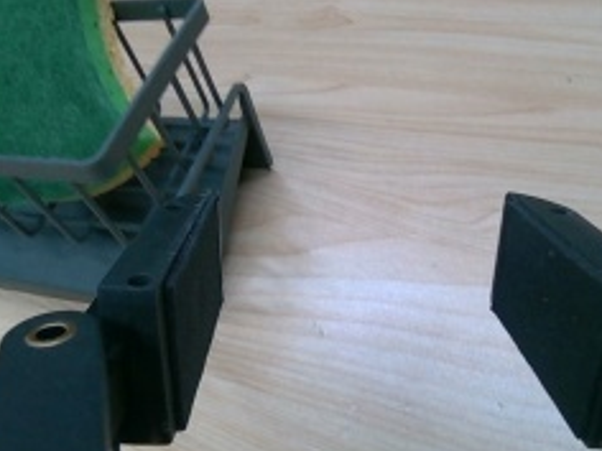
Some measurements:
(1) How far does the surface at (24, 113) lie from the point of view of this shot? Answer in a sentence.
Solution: In this image, the depth of the surface at (24, 113) is roughly 0.217 meters.
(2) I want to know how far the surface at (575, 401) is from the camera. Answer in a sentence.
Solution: The estimated depth of the surface at (575, 401) from the camera is 0.080 meters.
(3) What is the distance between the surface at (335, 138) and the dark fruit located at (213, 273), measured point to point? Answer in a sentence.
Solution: There isn't a dark fruit in this view.
